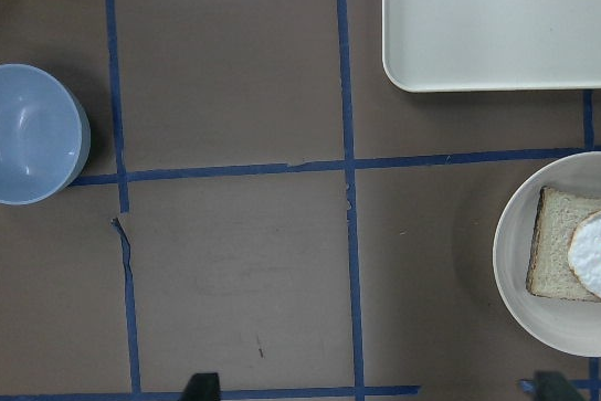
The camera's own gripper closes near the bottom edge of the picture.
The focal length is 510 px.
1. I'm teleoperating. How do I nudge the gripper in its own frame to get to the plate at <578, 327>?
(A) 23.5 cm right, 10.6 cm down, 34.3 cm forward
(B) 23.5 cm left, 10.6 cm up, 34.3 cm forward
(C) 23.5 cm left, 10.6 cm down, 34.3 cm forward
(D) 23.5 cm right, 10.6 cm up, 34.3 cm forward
A
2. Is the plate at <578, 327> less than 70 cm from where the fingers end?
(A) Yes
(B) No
A
